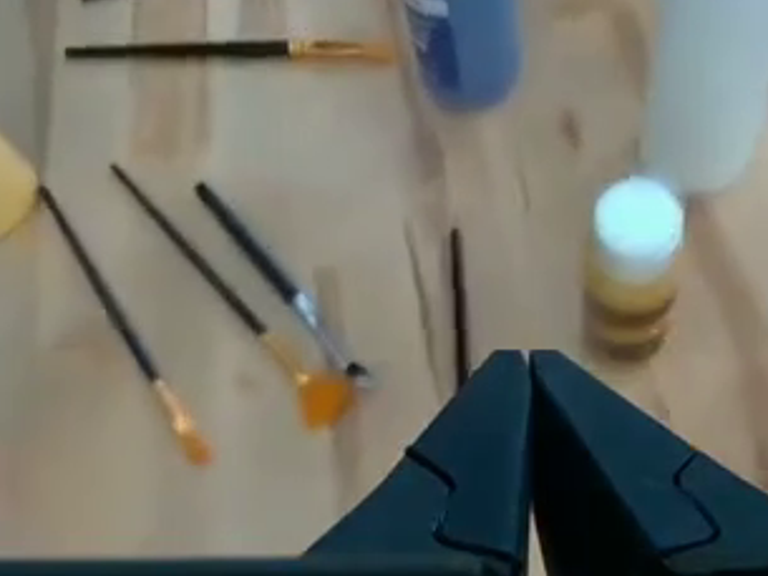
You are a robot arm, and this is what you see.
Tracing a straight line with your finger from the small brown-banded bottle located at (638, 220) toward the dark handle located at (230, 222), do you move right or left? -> left
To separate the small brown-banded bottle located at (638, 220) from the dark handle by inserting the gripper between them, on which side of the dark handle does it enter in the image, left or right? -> right
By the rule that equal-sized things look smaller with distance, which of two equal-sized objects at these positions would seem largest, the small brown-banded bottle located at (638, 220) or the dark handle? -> the small brown-banded bottle
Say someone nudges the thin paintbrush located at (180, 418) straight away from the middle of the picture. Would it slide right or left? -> left
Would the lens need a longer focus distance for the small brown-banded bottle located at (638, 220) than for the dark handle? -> no
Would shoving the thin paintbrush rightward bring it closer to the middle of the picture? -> yes
